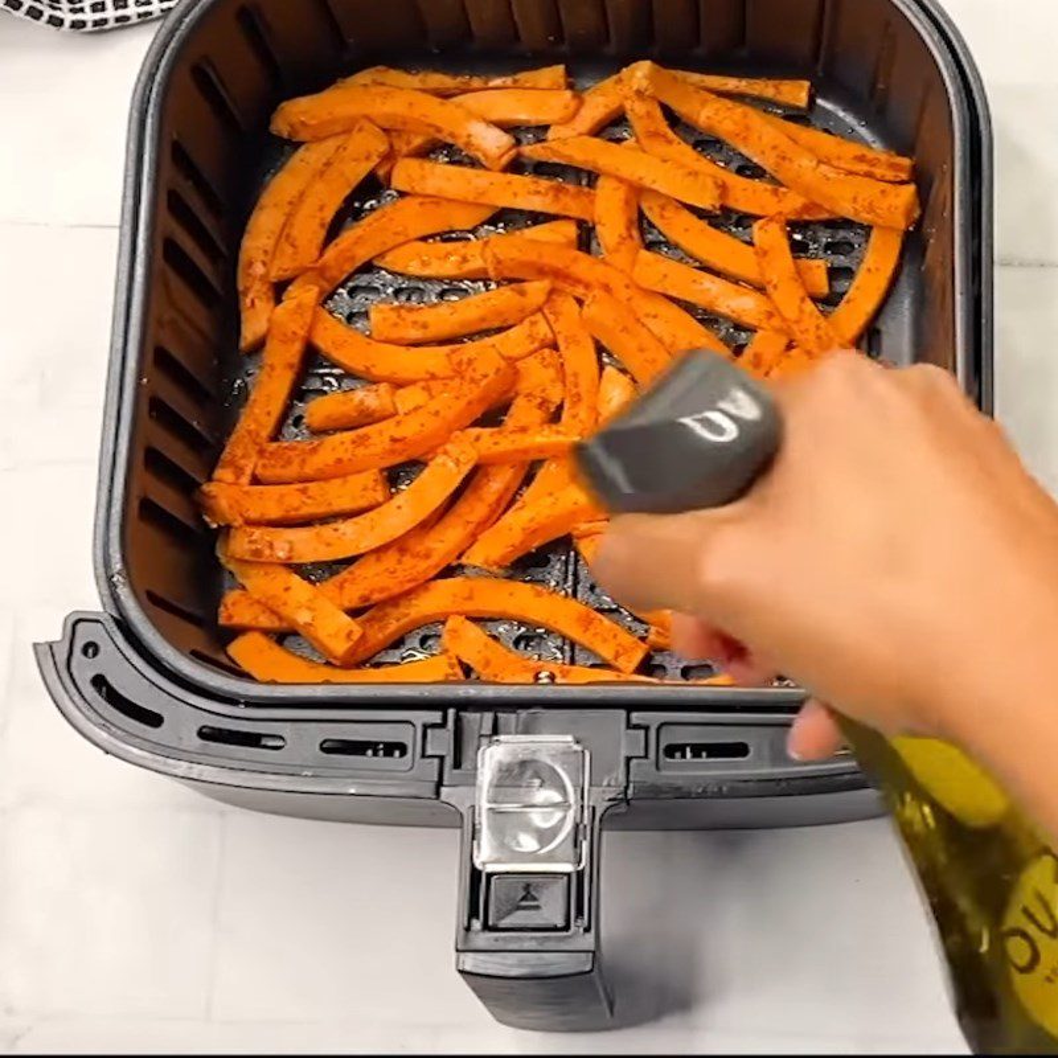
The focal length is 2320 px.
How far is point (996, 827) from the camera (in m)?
0.508
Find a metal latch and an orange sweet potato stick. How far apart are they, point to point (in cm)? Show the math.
Metal latch: pixel (530, 804), depth ≈ 57.9 cm
Orange sweet potato stick: pixel (429, 534), depth ≈ 67.3 cm
Gap in the image plane ≈ 7.3 cm
Depth gap = 67.3 - 57.9 = 9.4 cm
Total distance = sqrt(gap in the image plane^2 + depth gap^2) = sqrt(7.3^2 + 9.4^2) = 11.9 cm
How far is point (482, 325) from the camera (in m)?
0.696
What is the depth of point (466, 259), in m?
0.706
